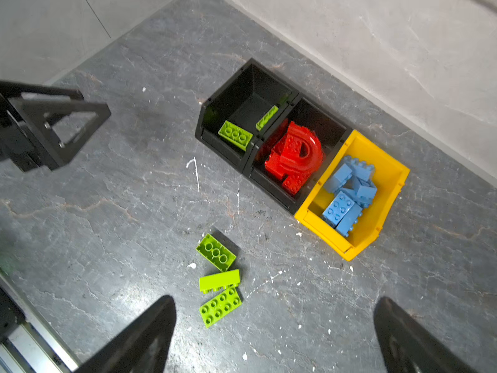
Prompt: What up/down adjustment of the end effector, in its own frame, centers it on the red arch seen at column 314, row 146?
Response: Down: 32 mm

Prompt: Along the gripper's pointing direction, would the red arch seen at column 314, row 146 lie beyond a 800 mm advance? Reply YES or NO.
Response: NO

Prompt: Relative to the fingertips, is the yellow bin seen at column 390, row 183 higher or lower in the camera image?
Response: Higher

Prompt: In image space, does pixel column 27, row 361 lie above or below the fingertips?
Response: Below

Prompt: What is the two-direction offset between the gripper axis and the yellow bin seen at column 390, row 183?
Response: Right: 209 mm, then down: 79 mm

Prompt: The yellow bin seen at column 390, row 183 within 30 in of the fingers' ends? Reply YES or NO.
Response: YES

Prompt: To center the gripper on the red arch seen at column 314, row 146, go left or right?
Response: Right

